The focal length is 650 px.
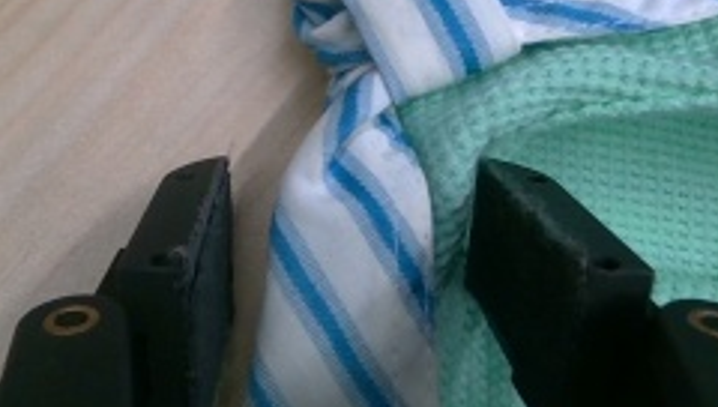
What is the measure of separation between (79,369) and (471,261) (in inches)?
2.27

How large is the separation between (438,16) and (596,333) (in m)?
0.049

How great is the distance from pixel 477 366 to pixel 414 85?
0.137ft

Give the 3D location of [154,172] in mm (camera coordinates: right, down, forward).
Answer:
(-36, -6, 112)

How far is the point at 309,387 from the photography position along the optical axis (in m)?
0.086

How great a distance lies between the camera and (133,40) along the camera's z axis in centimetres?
11.7

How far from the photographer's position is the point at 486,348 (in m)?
0.097

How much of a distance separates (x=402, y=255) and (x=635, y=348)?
2.9cm

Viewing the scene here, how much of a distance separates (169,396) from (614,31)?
0.086 meters

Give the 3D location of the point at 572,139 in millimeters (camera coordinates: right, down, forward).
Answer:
(34, -11, 108)

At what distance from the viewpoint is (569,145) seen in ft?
0.354

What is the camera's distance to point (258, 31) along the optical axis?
4.83 inches

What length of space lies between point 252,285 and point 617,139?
6.5cm

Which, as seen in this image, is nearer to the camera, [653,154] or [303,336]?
[303,336]

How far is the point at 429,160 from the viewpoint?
96 millimetres

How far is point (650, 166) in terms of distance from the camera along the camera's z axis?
0.110 m

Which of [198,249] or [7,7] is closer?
[198,249]

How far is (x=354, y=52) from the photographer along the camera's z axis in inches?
3.93

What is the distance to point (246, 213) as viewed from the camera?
114mm

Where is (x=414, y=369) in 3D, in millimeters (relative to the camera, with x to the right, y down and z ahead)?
(7, 21, 86)

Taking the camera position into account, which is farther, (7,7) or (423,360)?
(7,7)
